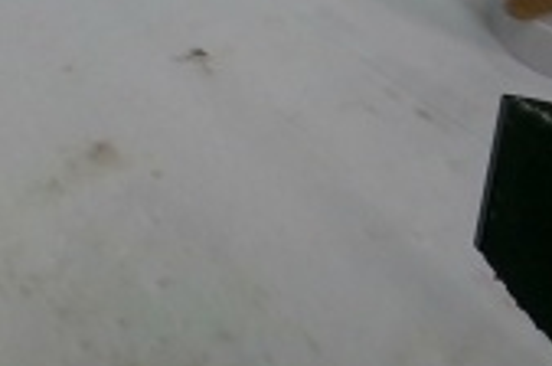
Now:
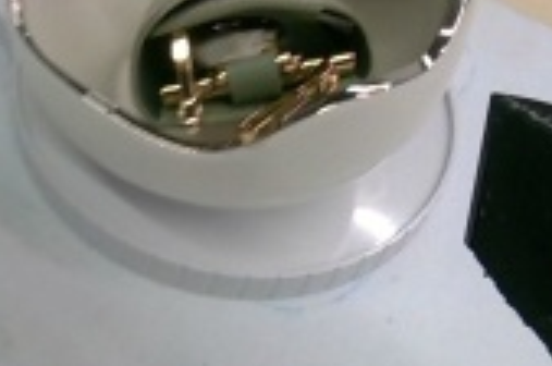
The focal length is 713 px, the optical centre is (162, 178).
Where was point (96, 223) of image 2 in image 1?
out of view
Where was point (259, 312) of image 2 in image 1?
out of view
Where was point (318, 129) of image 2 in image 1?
out of view
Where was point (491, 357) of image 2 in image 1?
out of view
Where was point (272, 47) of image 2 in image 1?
out of view
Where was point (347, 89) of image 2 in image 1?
out of view
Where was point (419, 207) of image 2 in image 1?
out of view
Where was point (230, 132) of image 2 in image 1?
out of view
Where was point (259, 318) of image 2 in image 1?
out of view
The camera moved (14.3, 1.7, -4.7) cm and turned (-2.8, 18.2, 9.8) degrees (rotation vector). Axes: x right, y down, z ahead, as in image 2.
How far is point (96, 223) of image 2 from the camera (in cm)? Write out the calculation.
Same point in image 1: out of view, so can't triangulate
Depth ≈ 22.7 cm
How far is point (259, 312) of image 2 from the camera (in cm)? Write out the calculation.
Same point in image 1: out of view, so can't triangulate
Depth ≈ 22.9 cm
